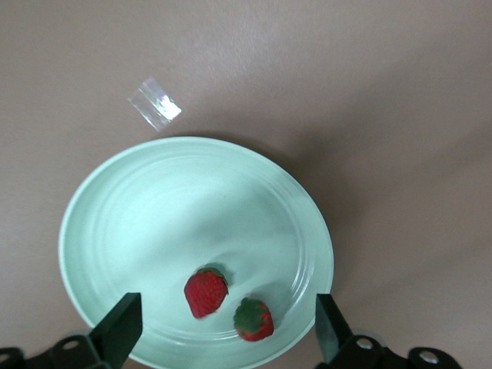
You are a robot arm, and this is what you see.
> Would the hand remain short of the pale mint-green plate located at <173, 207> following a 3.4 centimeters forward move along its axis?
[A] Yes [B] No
A
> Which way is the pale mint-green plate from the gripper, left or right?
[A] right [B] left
B
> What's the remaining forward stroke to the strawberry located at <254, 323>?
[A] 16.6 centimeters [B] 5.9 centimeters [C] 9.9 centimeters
B
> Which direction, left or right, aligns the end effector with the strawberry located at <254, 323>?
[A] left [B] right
B
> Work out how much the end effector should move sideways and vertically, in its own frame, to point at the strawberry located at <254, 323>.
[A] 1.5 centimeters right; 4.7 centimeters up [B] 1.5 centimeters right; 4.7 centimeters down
B
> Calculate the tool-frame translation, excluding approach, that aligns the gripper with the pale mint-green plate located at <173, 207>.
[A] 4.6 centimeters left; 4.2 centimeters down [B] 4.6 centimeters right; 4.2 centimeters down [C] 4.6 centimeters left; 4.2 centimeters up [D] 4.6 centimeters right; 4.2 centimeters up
C
